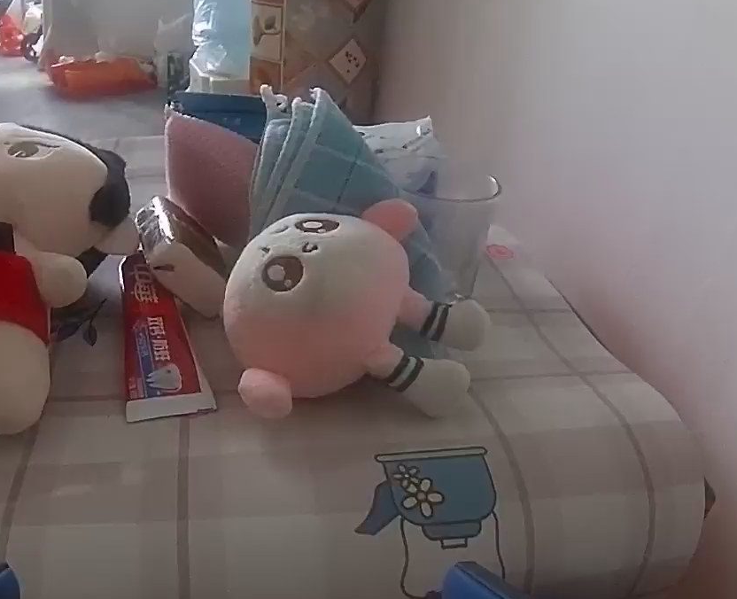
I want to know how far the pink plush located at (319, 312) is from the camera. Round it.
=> 28 centimetres
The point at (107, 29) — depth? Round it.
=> 235 centimetres
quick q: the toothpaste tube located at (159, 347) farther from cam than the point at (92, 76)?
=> Nope
